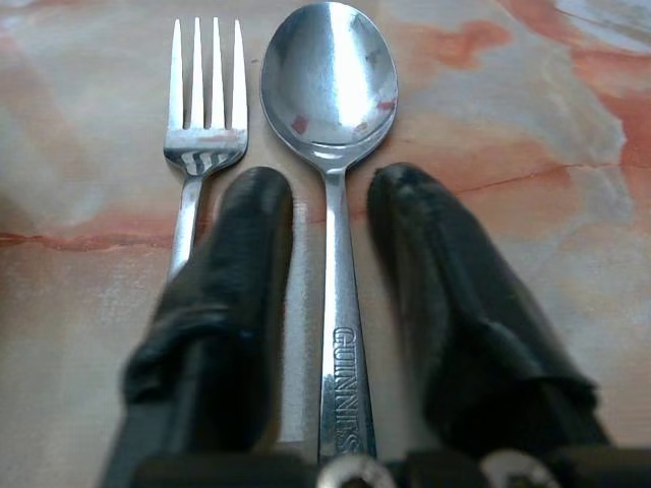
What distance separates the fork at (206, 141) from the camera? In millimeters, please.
115
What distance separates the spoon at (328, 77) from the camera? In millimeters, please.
126
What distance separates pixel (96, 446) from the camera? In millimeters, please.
72
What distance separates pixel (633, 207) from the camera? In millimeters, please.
112
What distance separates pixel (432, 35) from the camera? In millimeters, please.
158
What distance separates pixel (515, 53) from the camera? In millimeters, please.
155
